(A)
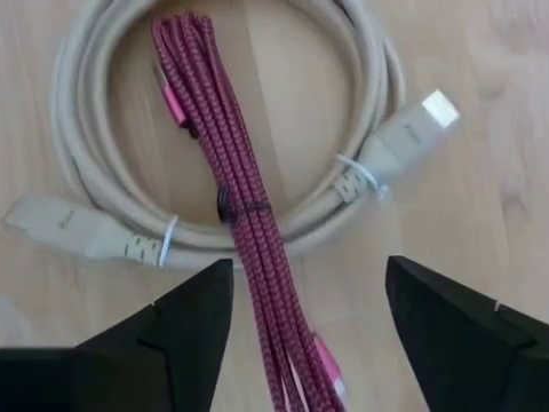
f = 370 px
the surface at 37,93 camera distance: 153 millimetres
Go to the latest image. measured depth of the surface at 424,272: 91 millimetres
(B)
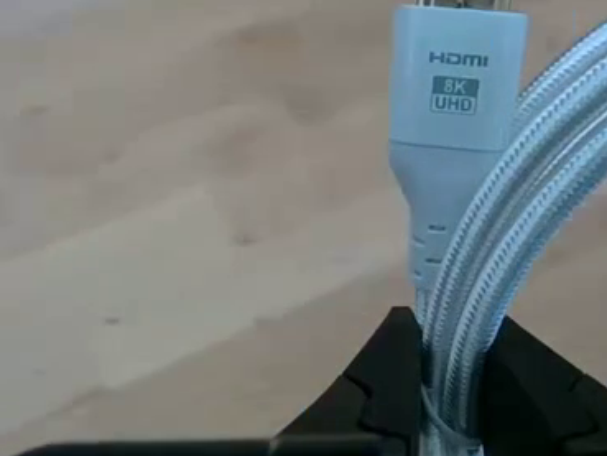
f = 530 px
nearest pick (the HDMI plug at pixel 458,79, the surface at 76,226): The HDMI plug at pixel 458,79
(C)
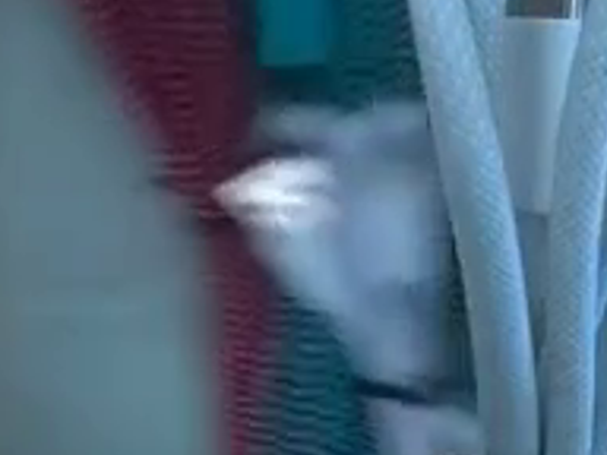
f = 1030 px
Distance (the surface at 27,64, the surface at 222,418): 75 millimetres
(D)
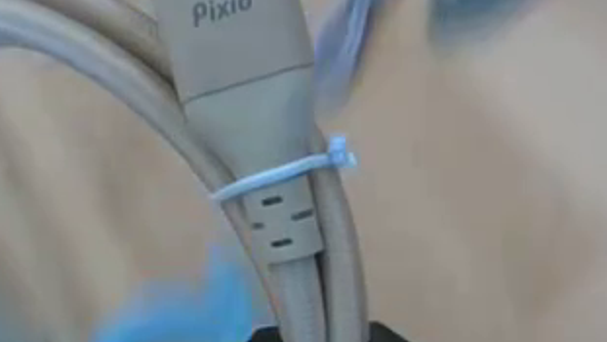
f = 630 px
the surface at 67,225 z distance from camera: 381 millimetres
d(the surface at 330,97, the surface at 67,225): 184 millimetres
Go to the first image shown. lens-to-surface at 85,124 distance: 144 millimetres
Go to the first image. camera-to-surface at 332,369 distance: 130 millimetres
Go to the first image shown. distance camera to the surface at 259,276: 129 millimetres
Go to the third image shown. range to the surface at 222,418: 204 millimetres
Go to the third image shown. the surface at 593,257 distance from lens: 84 millimetres
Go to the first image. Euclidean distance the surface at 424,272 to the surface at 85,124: 133 millimetres
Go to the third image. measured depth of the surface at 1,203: 197 millimetres
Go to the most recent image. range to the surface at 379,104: 315 millimetres
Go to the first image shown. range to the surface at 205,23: 147 millimetres
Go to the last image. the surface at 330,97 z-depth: 328 millimetres
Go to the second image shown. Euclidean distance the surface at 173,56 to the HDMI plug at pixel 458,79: 309 millimetres
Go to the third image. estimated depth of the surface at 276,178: 172 millimetres
